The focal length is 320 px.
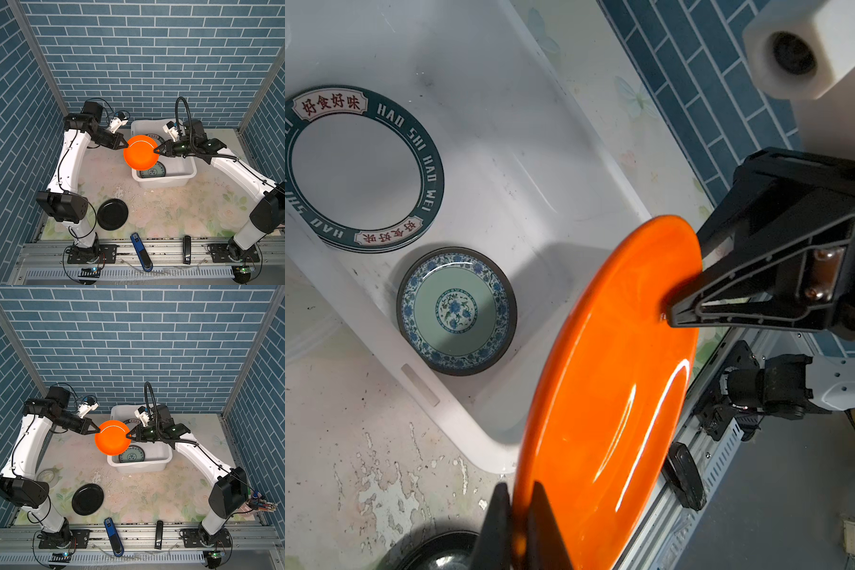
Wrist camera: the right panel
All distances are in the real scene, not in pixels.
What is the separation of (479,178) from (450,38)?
0.492 ft

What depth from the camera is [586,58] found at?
0.635 meters

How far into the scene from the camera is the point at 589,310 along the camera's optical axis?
0.267ft

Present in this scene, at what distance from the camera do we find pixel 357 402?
1.001ft

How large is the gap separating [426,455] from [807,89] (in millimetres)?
400

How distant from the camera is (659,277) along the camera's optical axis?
0.462 ft

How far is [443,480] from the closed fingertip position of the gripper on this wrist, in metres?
0.320

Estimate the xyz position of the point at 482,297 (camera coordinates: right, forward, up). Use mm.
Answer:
(-117, 406, -17)

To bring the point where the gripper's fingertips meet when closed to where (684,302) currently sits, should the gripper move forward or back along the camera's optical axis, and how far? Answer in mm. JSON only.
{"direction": "forward", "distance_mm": 71}

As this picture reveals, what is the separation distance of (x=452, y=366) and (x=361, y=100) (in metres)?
0.306

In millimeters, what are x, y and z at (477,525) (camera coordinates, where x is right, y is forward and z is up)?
(-110, 346, -267)

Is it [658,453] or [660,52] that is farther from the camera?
[660,52]

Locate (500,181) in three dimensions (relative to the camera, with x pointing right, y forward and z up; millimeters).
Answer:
(-105, 461, 137)

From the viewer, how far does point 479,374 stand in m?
0.385

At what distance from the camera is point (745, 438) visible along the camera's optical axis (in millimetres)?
641

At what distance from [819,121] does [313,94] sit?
429 mm

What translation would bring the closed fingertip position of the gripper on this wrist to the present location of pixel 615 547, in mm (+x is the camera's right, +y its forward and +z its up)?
(37, 59, -57)

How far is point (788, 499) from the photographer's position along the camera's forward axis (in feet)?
2.211

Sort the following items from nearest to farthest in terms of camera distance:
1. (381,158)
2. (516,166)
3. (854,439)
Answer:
1. (381,158)
2. (516,166)
3. (854,439)

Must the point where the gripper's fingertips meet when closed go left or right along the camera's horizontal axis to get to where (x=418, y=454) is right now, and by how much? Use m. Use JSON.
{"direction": "left", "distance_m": 0.156}

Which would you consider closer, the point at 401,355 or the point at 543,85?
the point at 401,355

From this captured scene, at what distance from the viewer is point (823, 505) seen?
732 millimetres

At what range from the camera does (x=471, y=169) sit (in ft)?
1.454

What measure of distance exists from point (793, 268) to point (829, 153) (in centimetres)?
5.9

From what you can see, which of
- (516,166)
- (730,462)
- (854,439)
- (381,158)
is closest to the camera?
(381,158)

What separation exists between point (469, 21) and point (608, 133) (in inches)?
12.25
